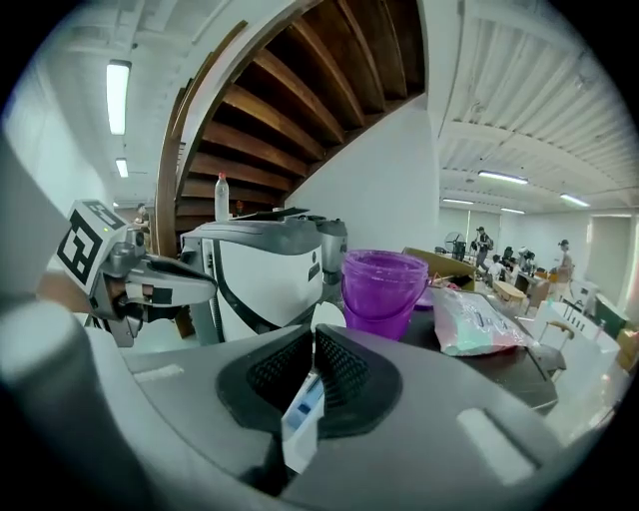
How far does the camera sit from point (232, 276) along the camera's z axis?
1.608 feet

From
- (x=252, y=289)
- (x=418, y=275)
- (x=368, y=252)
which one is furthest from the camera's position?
(x=252, y=289)

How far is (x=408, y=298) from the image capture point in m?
0.215

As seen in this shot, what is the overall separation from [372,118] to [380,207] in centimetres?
92.3

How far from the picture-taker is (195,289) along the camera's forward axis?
0.137 meters

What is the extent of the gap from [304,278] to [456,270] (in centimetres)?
100.8

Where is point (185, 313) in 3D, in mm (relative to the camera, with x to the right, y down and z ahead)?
(-1281, 615, 1124)

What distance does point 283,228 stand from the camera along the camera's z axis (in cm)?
52.5

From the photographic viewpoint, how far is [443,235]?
381.1cm

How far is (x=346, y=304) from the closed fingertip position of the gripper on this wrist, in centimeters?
20.4

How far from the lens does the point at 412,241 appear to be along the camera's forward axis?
132.2 cm

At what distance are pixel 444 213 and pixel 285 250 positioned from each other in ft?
16.966

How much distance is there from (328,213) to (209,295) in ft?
5.185

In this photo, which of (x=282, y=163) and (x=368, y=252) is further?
(x=282, y=163)

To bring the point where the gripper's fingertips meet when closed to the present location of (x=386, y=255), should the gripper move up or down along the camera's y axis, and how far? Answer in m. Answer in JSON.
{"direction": "up", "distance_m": 0.040}

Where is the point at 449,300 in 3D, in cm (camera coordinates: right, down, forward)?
(28.6, 10.8, 25.4)

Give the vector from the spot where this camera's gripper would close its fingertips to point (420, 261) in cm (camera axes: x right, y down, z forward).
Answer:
(21.5, -3.1, 16.0)

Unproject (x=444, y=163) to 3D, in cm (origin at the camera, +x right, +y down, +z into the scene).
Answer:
(269.0, -184.7, 233.3)

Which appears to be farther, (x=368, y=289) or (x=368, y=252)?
(x=368, y=252)

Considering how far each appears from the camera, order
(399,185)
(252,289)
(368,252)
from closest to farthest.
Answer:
(368,252) < (252,289) < (399,185)

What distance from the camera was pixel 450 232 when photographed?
367.3 centimetres

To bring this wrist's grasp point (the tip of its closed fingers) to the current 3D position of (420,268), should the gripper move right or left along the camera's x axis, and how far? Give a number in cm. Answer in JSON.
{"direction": "right", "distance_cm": 17.2}

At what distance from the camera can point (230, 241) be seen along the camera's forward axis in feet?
1.558

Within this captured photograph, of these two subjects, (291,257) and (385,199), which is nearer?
(291,257)

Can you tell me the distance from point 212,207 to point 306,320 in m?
1.608

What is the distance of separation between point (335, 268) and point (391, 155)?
1.224 m

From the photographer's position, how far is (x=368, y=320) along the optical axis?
246 millimetres
